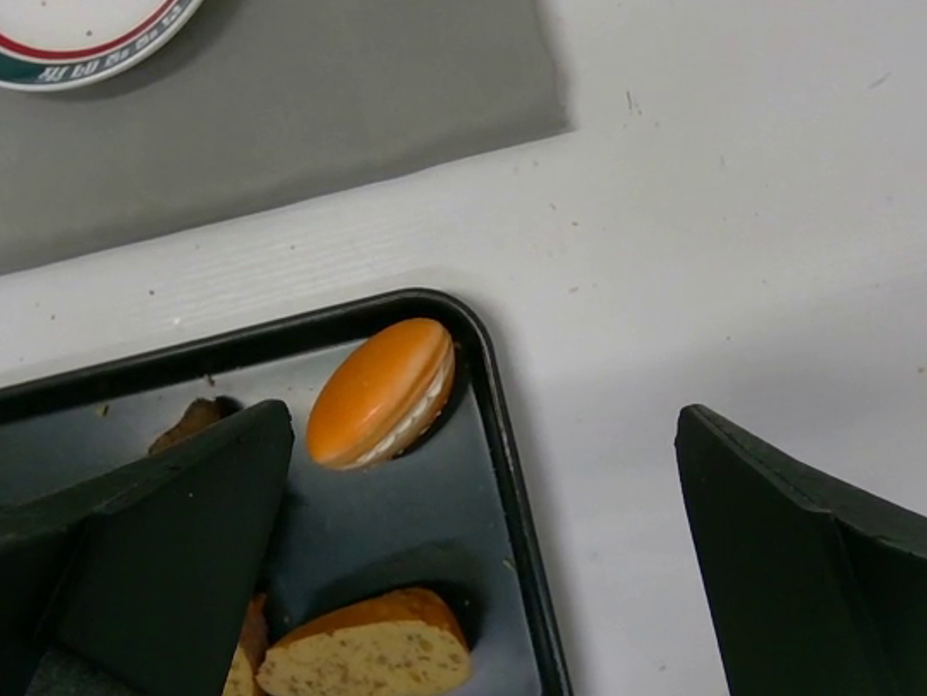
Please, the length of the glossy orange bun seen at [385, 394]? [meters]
0.082m

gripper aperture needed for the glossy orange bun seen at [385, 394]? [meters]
0.049m

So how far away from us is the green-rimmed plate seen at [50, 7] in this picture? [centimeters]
35.9cm

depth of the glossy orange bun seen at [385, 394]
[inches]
11.5in

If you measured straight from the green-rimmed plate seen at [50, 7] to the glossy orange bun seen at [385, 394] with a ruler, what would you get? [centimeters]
28.7cm

